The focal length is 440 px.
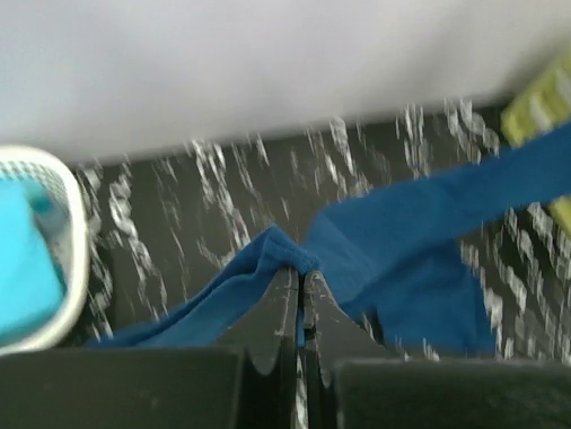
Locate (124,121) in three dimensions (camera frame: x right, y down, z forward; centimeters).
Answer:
(-20.3, -11.8, 56.9)

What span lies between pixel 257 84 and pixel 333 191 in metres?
0.190

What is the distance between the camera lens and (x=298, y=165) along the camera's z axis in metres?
0.670

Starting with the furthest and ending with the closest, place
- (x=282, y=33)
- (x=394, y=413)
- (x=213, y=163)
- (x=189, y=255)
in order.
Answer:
(x=213, y=163), (x=189, y=255), (x=282, y=33), (x=394, y=413)

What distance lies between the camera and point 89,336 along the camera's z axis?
522mm

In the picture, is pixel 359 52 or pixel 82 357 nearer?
pixel 82 357

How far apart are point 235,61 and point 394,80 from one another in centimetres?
26.9

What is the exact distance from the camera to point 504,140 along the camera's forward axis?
2.489 feet

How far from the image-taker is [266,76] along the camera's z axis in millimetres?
575

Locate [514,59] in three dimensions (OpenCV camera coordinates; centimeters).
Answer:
(38.5, -26.2, 72.2)

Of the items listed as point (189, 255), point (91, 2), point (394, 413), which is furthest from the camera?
point (189, 255)

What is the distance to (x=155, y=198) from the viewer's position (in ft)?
2.011

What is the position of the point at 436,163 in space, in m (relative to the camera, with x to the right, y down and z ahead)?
(0.248, -0.084, 0.713)

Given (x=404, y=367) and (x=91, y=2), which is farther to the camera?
(x=91, y=2)

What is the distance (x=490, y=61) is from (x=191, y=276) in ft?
1.902

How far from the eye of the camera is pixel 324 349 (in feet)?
0.260

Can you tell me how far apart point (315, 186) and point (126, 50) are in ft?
1.021

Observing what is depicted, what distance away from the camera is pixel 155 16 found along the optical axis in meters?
0.444

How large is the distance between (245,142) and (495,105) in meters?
0.474

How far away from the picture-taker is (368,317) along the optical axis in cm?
57.9

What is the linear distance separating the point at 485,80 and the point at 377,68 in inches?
10.05

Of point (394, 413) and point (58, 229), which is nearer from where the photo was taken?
point (394, 413)

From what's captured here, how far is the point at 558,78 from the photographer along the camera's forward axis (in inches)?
25.89
